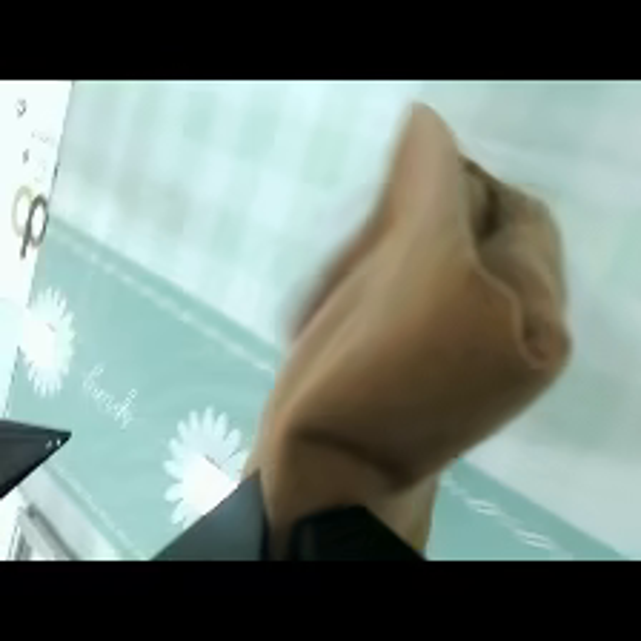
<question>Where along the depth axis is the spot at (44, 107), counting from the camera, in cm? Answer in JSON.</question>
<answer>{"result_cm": 78.1}</answer>
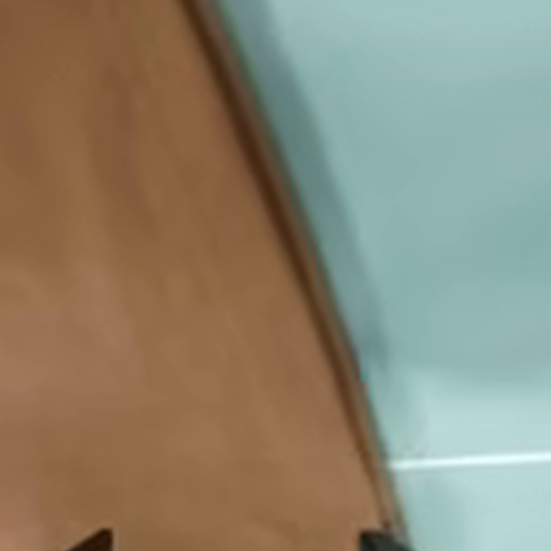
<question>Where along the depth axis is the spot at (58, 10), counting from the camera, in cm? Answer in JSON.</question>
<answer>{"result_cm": 20.5}</answer>
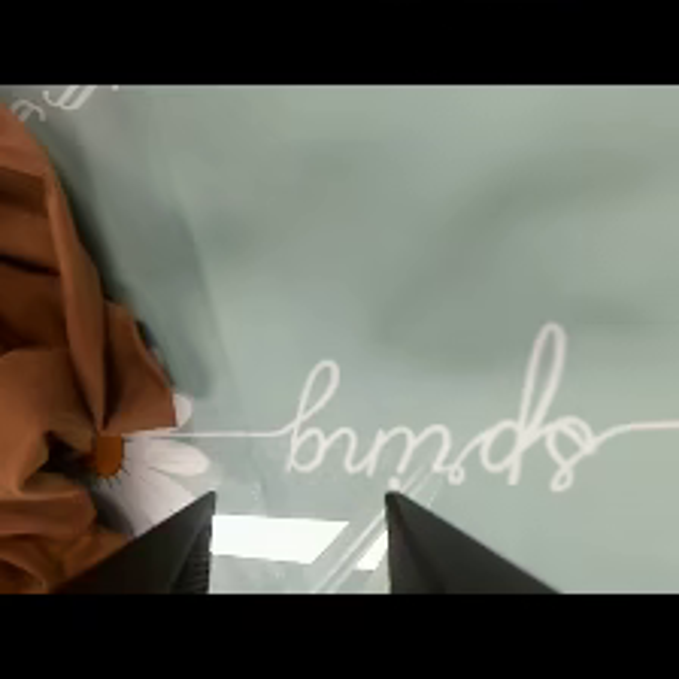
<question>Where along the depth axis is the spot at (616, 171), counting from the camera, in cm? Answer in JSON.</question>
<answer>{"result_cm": 15.6}</answer>
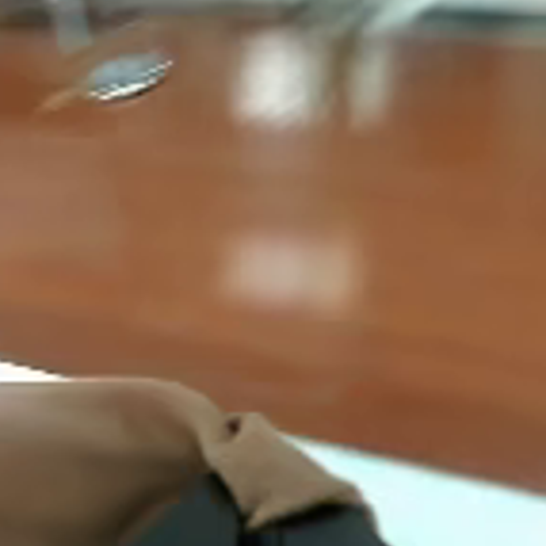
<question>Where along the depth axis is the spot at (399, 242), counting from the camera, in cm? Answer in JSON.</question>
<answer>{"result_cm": 100.3}</answer>
